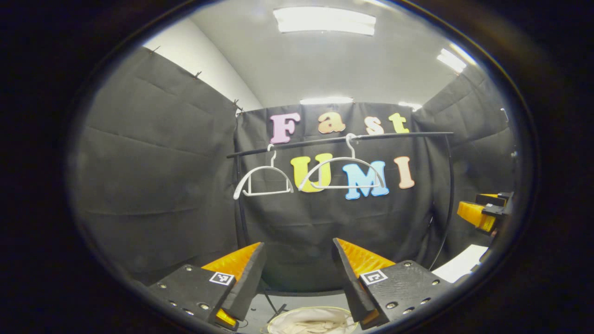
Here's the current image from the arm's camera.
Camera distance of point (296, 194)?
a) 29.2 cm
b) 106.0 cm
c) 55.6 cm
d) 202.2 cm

b

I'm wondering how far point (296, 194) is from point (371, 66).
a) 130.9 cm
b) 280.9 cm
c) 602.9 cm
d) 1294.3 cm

b

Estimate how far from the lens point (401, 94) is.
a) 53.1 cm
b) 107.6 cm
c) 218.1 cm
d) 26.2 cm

c

